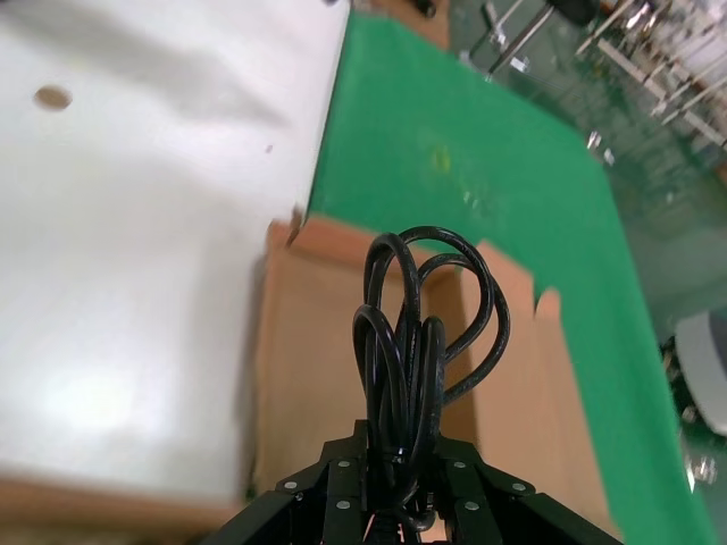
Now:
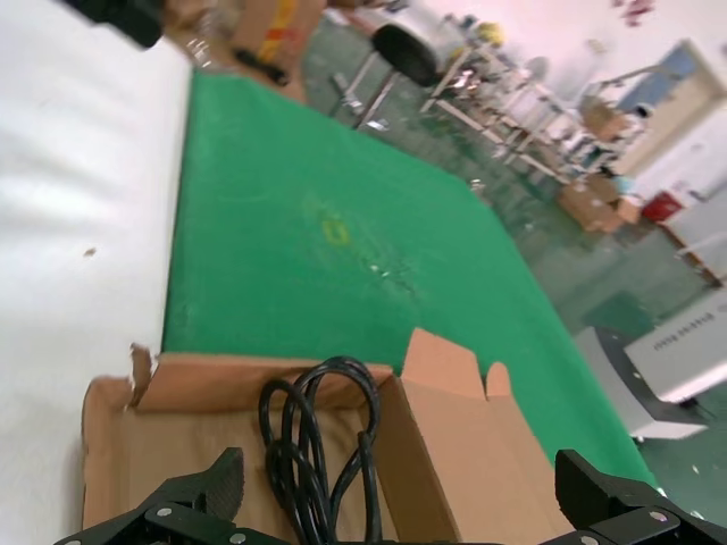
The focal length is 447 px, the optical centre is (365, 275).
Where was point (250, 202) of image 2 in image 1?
[378, 129]
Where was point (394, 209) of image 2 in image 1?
[499, 151]
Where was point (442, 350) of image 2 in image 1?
[502, 265]
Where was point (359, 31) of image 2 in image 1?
out of view
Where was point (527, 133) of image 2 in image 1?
[702, 88]
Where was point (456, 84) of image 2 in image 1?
[625, 22]
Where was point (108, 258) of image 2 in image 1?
[279, 155]
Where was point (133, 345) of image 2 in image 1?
[295, 203]
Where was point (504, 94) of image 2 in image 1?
[684, 39]
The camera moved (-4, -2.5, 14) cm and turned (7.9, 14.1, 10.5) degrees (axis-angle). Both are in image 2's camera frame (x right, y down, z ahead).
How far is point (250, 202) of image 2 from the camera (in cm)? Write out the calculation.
Same point in image 1: (378, 129)
Lens distortion: small
Without the rotation = (378, 129) rotated by (-7.9, -14.1, -10.5) degrees = (247, 202)
Disparity in x = 247 - 250 = -3 px, too small to triangulate
Depth by eye: about 47.0 cm
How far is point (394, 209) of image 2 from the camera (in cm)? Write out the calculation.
Same point in image 1: (499, 151)
Lens distortion: small
Without the rotation = (499, 151) rotated by (-7.9, -14.1, -10.5) degrees = (366, 207)
Disparity in x = 366 - 394 = -28 px
Pixels from centre = 366 - 365 = 1 px
Depth = (focal length * move right - pixels from centre * move ahead) / disparity = (447 * (-4) - 1 * 14) / (-28) = (-1788 - 14) / (-28) = -1802 / (-28) = 64.4 cm
